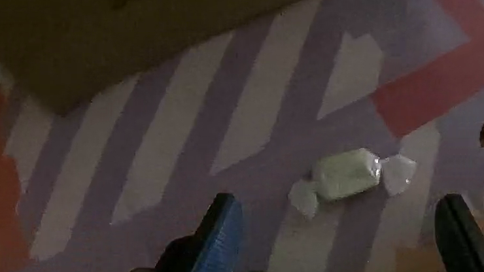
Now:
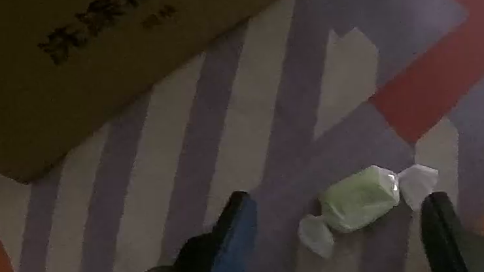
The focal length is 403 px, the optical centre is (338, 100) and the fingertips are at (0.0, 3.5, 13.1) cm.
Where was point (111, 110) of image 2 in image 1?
[145, 63]
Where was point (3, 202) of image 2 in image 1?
[24, 128]
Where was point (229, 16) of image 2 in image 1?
[263, 3]
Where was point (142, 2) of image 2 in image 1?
out of view
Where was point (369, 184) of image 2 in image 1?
[357, 163]
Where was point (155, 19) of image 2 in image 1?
out of view
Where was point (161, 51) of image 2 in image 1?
[200, 20]
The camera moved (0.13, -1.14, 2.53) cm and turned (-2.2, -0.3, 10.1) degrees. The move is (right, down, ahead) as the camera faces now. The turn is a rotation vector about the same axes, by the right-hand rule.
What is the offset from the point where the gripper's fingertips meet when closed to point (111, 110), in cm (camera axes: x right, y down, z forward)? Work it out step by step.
Same point in image 1: (145, 63)
Lens distortion: too large to triangulate
Estimated depth: about 14.3 cm
Right of the camera: about -9.1 cm
Down from the camera: about 0.4 cm
Offset = (right, down, depth) - fingertips = (-9.1, 0.4, 14.3) - (0.0, 3.5, 13.1) = (-9.1, -3.1, 1.2) cm
Between the fingers? no
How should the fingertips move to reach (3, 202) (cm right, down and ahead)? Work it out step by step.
Same point in image 1: (24, 128)
Lens distortion: too large to triangulate
Estimated depth: about 13.0 cm
Right of the camera: about -15.1 cm
Down from the camera: about 4.6 cm
Offset = (right, down, depth) - fingertips = (-15.1, 4.6, 13.0) - (0.0, 3.5, 13.1) = (-15.1, 1.1, -0.1) cm
Between the fingers? no
